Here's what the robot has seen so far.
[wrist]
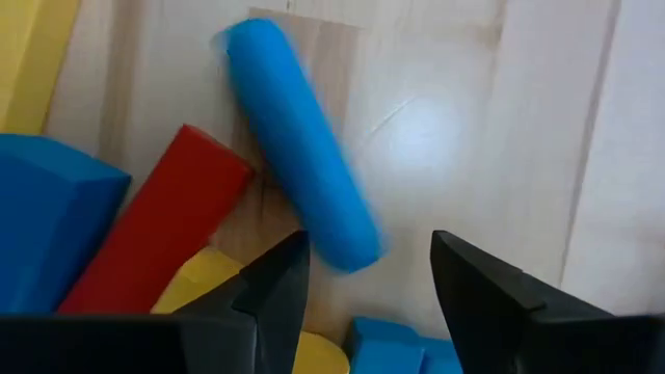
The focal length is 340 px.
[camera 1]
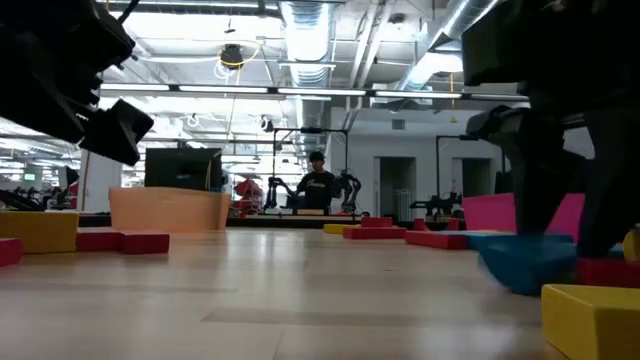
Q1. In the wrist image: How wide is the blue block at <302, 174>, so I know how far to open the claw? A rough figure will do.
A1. The estimated width of the blue block at <302, 174> is 0.02 metres.

